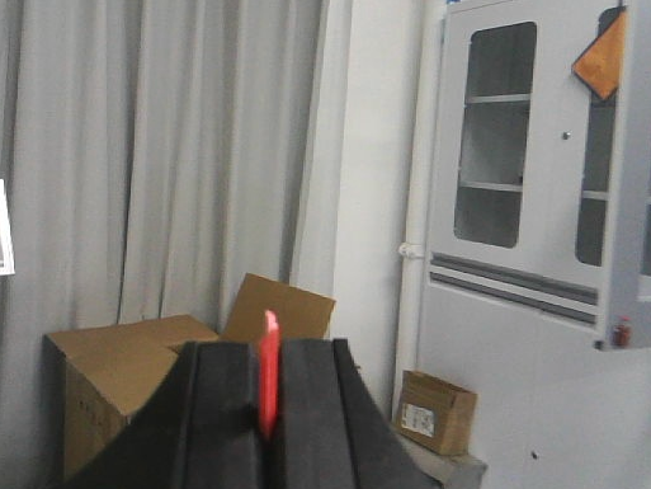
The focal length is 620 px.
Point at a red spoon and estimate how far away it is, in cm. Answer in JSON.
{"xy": [269, 372], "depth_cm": 9.2}
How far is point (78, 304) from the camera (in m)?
1.839
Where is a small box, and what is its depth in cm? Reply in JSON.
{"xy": [432, 410], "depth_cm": 188.4}
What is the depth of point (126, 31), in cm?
180.9
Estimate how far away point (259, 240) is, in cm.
204.1
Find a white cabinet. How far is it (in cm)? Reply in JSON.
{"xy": [533, 227], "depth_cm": 170.6}
